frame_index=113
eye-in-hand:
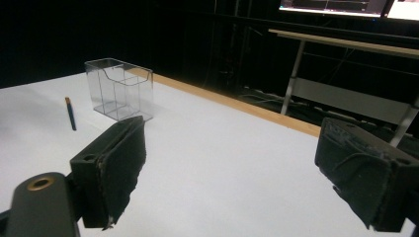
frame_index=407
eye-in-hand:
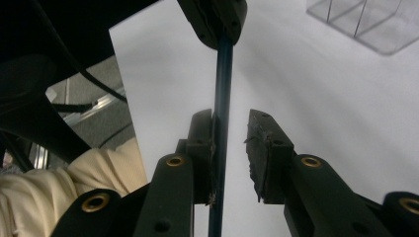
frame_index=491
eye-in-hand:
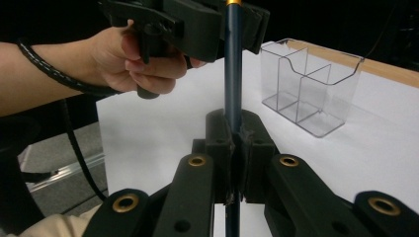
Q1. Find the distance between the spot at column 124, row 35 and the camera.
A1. about 18.2 cm

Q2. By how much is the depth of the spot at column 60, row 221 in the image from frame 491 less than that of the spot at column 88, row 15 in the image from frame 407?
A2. 82.2 cm

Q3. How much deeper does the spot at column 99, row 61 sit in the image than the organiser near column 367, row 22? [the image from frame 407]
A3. about 114.8 cm

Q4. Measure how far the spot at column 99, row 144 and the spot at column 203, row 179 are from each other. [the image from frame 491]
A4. about 160.4 cm

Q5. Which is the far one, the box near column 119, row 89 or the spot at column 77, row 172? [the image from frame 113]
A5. the box near column 119, row 89

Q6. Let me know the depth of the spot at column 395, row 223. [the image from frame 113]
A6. about 6.6 cm

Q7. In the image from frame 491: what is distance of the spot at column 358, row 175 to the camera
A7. about 24.7 cm

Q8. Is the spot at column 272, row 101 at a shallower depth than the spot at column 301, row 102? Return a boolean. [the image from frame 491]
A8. false

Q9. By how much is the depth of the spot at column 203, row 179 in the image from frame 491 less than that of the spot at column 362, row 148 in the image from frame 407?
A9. 12.2 cm

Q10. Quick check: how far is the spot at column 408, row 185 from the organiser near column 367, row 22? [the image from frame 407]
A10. about 19.1 cm

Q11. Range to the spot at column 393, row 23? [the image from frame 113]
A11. about 134.5 cm

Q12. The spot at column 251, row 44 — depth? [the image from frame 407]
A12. about 29.3 cm

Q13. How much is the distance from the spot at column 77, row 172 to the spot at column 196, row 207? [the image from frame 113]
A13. about 22.6 cm

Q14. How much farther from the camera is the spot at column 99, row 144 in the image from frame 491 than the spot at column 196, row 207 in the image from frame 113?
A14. 120.4 cm

